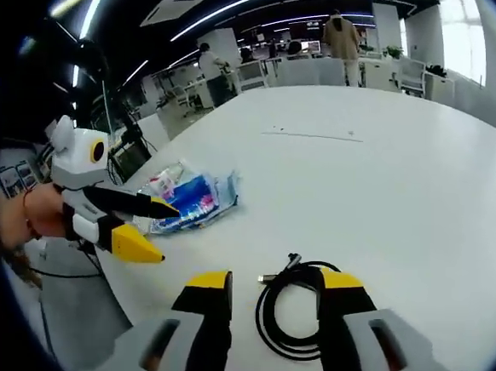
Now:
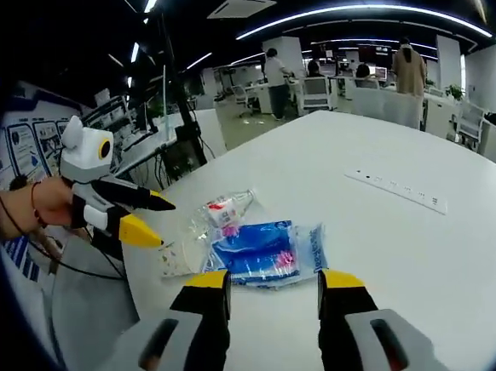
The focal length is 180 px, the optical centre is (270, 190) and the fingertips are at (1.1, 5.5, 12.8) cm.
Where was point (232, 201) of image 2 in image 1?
[166, 172]
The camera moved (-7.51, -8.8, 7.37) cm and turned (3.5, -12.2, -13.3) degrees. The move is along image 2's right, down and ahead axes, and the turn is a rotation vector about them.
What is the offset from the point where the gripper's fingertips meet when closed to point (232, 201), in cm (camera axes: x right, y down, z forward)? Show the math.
In image 1: (166, 172)
Lens distortion: too large to triangulate
Estimated depth ≈ 35.5 cm
Right of the camera ≈ -7.7 cm
Down from the camera ≈ 2.1 cm
Offset = (right, down, depth) − fingertips = (-7.7, 2.1, 35.5) − (1.1, 5.5, 12.8) = (-8.8, -3.4, 22.7) cm
Would the fingertips close on that exact spot? no
